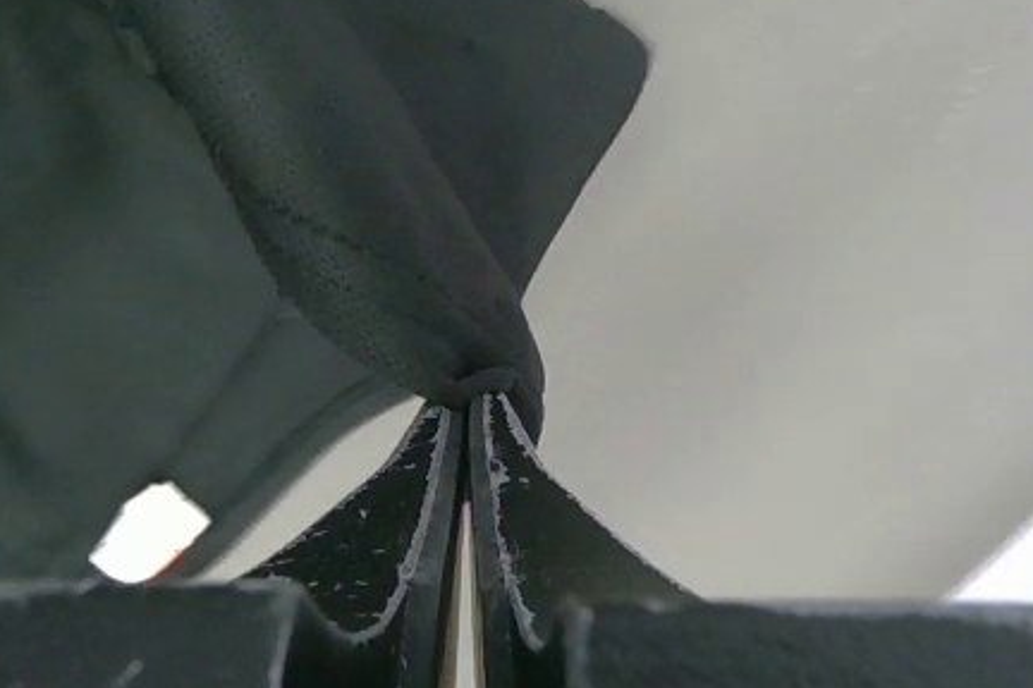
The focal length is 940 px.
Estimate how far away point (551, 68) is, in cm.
27.6
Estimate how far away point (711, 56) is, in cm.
29.8
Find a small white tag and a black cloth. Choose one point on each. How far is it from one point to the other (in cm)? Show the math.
Small white tag: pixel (159, 524), depth ~ 28.7 cm
Black cloth: pixel (159, 142), depth ~ 25.2 cm
Gap across the image ~ 11.3 cm
Depth gap = 28.7 - 25.2 = 3.5 cm
Straight-line distance = sqrt(gap across the image**2 + depth gap**2) = sqrt(11.3**2 + 3.5**2) = 11.8 cm
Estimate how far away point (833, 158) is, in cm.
32.5
